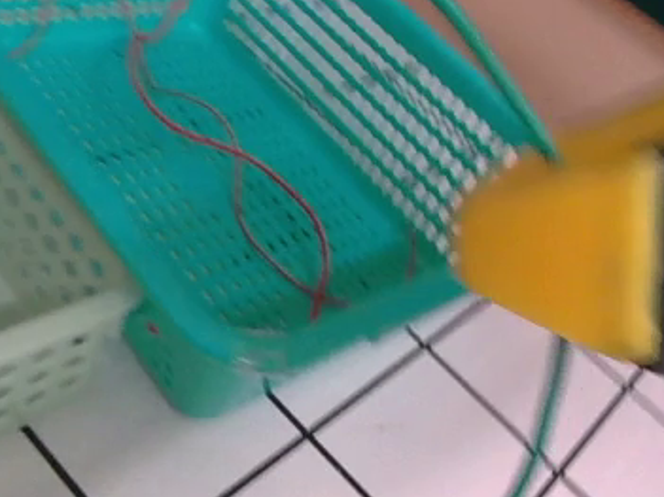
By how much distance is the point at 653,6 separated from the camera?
615 mm

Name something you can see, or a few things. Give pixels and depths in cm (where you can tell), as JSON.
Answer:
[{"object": "red cable", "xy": [239, 174]}, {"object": "teal basket", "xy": [390, 269], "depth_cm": 44.9}]

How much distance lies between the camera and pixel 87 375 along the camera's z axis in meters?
0.312

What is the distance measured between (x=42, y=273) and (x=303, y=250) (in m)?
0.155

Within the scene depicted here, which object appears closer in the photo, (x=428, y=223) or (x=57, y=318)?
(x=57, y=318)

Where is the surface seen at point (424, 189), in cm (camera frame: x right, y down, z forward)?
(5.8, -3.6, 46.5)

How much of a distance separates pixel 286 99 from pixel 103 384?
0.856 ft

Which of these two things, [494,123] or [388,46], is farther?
[388,46]

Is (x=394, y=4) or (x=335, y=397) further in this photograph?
(x=394, y=4)

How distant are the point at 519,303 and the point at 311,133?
1.295ft

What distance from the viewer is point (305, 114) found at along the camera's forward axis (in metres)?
0.517

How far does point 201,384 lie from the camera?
306mm

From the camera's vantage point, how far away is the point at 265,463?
1.097 feet

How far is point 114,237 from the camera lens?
257mm

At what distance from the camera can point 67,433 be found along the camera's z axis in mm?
313

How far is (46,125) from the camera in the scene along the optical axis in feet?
0.926

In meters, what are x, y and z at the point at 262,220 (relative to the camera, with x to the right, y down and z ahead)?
(-0.040, -0.016, 0.442)

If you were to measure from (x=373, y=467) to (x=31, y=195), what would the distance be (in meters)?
0.194
